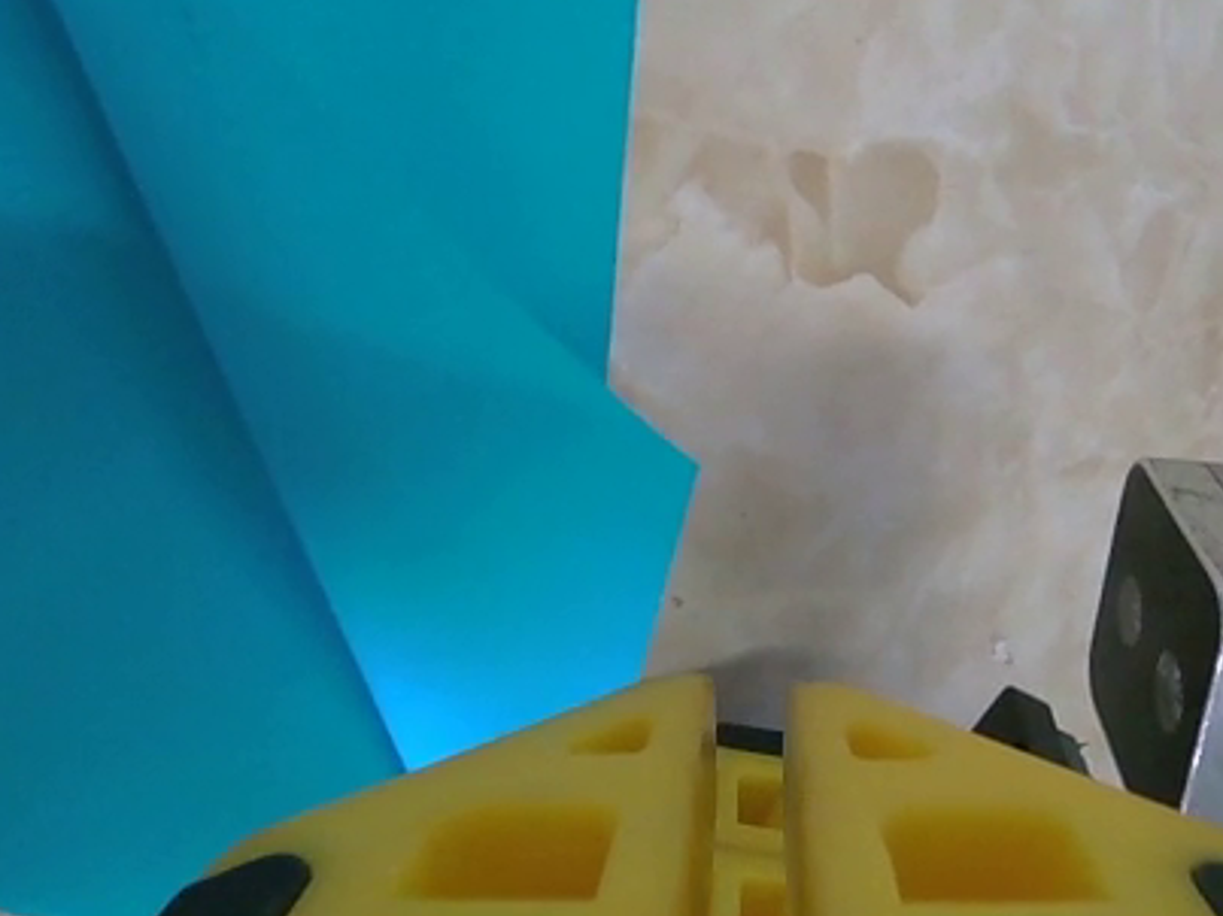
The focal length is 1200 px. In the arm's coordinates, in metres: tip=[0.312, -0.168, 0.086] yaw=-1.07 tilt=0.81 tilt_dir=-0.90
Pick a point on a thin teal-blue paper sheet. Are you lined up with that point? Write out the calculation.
Thin teal-blue paper sheet: pixel (226, 489)
Going straight down, the gripper lands at: (340, 466)
Offset right in the picture ≈ -0.011 m
Offset up in the picture ≈ 0.000 m
Picture right, in the arm's axes = (cos(yaw), sin(yaw)) = (cos(-1.07), sin(-1.07)) = (0.480, -0.877)
Picture up, in the arm's axes = (-sin(yaw), cos(yaw)) = (0.877, 0.480)
Move = offset right * picture right + offset up * picture up = -0.011 * (0.480, -0.877) + 0.000 * (0.877, 0.480) = (-0.005, 0.010) m
New position = tip + move = (0.312, -0.168) + (-0.005, 0.010) = (0.307, -0.158) m
Distance to move = sqrt((-0.005)^2 + 0.010^2) = 0.011 m
Lined up (within 0.02 m)? 0.011 < 0.02, so yes
